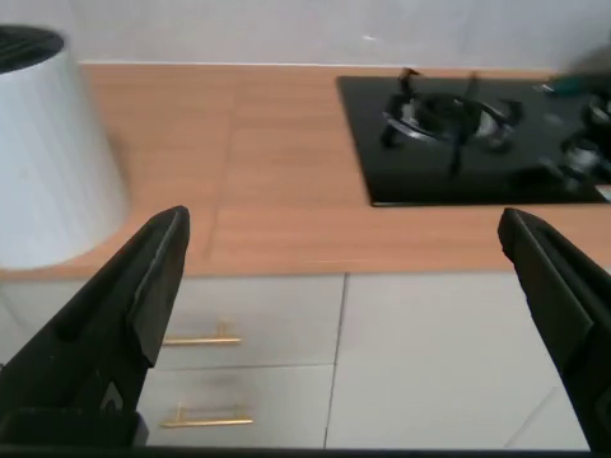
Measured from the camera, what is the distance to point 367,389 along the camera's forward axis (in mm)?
722

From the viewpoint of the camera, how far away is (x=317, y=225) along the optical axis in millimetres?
504

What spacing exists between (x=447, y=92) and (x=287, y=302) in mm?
523

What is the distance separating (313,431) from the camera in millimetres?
846

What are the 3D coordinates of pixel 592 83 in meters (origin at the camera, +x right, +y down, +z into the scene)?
(0.458, -0.233, 0.644)

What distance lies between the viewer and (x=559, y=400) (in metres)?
0.796

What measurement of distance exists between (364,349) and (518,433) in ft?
1.726

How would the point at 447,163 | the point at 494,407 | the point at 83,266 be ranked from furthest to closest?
the point at 494,407
the point at 447,163
the point at 83,266

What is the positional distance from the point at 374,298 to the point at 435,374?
0.274 meters

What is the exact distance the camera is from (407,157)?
62.5 centimetres

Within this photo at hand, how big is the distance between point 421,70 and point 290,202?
0.563 m

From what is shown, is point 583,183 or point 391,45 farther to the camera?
point 391,45

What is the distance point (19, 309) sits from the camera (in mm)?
483

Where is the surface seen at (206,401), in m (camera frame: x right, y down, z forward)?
(-0.166, 0.292, 0.704)

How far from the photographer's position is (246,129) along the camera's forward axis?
67.8cm

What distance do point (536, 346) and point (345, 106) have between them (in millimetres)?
517

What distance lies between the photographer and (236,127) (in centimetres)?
68.1

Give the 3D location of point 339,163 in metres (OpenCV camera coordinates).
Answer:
(0.050, -0.096, 0.606)

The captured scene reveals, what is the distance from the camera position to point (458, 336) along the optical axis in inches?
24.19

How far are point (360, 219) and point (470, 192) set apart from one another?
17.2 cm

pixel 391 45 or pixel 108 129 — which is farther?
pixel 391 45

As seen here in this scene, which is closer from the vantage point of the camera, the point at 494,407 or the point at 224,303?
the point at 224,303

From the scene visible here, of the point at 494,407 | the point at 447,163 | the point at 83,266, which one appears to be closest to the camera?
the point at 83,266
